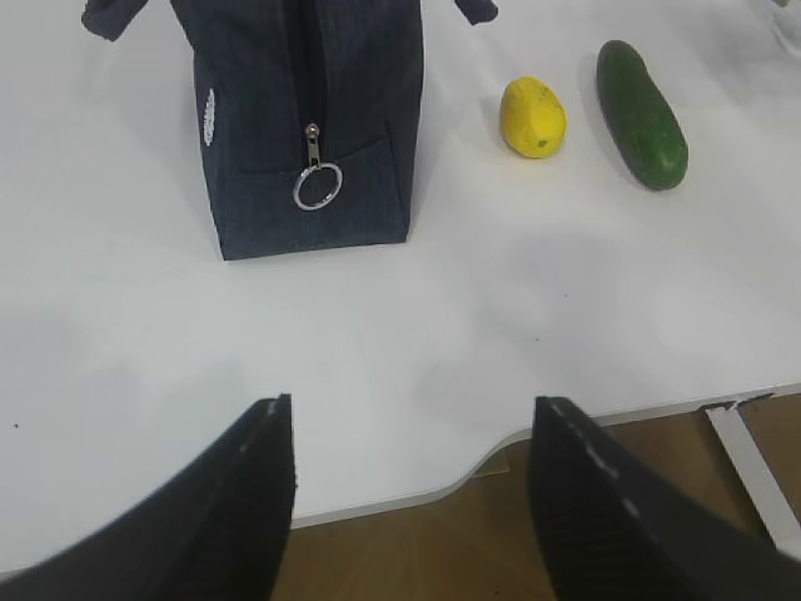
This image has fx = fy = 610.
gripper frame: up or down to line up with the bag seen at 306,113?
Up.

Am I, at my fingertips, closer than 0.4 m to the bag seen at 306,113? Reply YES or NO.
YES.

